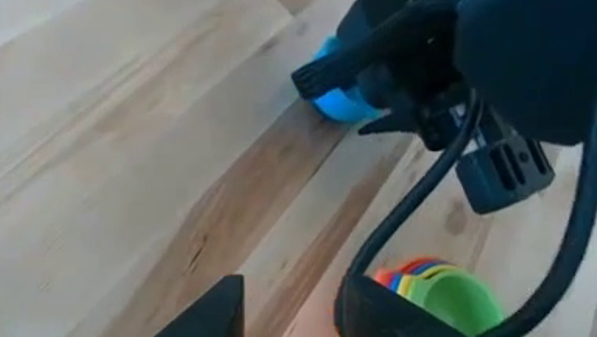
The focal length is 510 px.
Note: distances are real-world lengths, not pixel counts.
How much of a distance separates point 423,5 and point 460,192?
22.4cm

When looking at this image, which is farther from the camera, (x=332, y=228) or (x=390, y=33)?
(x=332, y=228)

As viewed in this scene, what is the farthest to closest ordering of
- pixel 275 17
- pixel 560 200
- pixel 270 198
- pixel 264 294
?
pixel 560 200 > pixel 275 17 > pixel 270 198 > pixel 264 294

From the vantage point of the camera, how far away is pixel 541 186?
0.27 meters

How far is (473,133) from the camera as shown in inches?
10.84

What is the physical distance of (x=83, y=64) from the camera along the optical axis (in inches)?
11.32

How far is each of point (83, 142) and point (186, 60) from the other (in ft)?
0.30

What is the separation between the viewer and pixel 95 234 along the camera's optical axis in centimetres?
25.1

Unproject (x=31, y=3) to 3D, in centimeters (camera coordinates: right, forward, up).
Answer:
(-15.4, 28.6, 9.5)

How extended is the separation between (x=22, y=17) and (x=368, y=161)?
0.24 meters

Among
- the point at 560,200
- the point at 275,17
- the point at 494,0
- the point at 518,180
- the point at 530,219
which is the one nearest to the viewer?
the point at 494,0

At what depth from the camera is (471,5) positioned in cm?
17.1

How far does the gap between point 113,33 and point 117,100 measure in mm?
47

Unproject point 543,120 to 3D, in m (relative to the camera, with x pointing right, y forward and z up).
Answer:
(0.081, 0.177, 0.015)

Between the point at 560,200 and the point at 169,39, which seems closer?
the point at 169,39

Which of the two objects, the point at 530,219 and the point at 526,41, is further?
the point at 530,219

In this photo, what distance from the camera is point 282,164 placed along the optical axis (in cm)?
33.3

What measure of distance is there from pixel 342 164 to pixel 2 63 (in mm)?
220

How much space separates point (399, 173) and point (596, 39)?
236 mm

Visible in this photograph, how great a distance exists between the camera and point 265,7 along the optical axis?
1.265ft

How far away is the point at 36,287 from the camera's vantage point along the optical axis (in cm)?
22.6

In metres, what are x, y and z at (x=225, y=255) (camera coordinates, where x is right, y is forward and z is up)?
(-0.042, 0.285, -0.050)

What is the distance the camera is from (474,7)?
17.0cm
